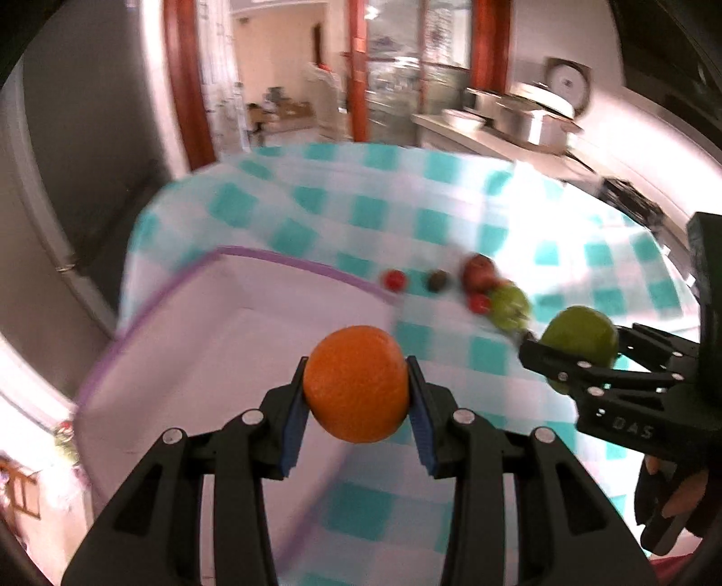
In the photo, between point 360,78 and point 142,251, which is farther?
point 360,78

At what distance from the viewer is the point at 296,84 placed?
419.0cm

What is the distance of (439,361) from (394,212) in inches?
10.20

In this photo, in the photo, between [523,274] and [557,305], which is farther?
[523,274]

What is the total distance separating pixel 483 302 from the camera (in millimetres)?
368

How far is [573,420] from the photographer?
0.830 feet

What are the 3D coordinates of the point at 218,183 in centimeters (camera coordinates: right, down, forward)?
(-20.2, -16.3, 33.9)

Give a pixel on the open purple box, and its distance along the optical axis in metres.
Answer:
[190, 361], 0.315 metres

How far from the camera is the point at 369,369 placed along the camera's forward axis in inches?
3.66

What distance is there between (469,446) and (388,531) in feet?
0.747

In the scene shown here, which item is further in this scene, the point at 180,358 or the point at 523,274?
the point at 523,274

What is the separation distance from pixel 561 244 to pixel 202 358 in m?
0.608

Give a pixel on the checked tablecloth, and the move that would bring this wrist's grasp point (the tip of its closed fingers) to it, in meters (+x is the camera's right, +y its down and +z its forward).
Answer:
(451, 217), offset (0.157, -0.170, 0.308)

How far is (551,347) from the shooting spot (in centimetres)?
11.9

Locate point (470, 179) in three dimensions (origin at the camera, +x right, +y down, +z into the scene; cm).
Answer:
(19.4, -20.6, 42.7)

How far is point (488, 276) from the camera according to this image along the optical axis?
37.1 centimetres

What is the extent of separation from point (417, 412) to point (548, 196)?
494mm

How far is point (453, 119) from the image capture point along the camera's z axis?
834 mm

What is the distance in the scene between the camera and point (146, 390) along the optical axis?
0.254 meters
